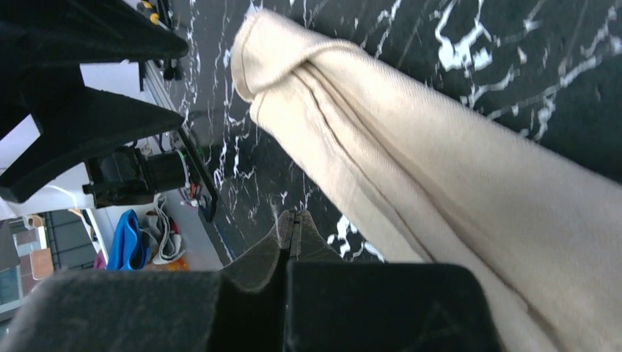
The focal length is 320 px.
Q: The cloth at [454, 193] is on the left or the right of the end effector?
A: right
